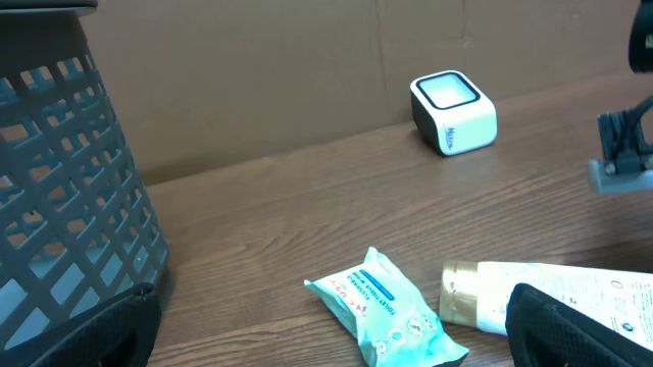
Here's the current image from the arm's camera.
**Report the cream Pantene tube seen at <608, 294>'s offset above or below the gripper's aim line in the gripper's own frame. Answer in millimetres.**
down: 80mm

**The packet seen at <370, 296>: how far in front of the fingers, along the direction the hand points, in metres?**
roughly 0.125m

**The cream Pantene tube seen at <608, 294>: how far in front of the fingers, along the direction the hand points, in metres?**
roughly 0.084m

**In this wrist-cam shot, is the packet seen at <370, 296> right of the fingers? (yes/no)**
yes

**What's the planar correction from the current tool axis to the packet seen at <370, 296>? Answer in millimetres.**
right: 34mm, down: 121mm

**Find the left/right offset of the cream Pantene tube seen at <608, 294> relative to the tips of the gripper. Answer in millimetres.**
right: 176mm

